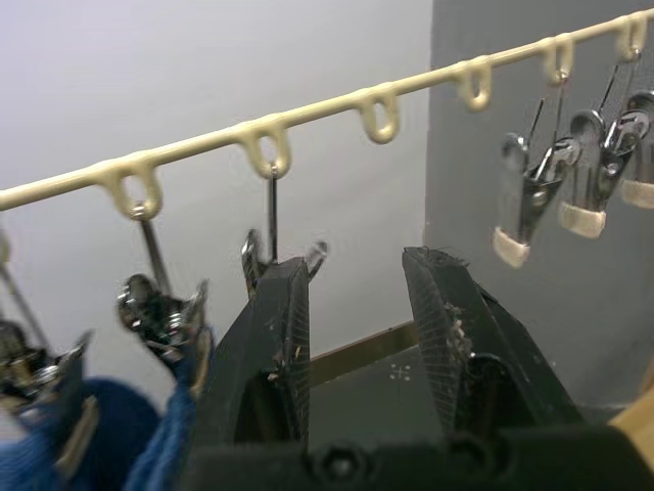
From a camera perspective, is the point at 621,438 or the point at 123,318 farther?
the point at 123,318

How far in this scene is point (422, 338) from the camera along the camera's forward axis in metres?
0.089

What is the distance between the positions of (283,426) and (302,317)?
22 mm

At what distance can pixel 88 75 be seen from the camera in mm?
632

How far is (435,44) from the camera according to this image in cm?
84.6

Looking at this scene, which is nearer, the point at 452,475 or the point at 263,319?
the point at 452,475

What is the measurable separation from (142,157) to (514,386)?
12.5cm

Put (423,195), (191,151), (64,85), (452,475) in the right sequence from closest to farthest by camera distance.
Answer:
(452,475) < (191,151) < (64,85) < (423,195)

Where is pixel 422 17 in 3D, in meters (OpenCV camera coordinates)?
(0.195, -0.466, 0.835)

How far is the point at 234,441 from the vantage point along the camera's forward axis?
0.058 metres

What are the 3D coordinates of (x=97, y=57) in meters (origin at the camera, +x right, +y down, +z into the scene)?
(-0.368, -0.290, 0.629)

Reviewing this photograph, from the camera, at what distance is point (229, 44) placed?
27.59 inches

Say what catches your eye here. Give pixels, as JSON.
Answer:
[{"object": "metal clip", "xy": [274, 247]}]

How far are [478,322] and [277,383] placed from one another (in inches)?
1.41

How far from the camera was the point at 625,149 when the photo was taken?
0.627 ft

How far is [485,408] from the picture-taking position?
0.068m

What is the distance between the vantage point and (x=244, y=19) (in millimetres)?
696
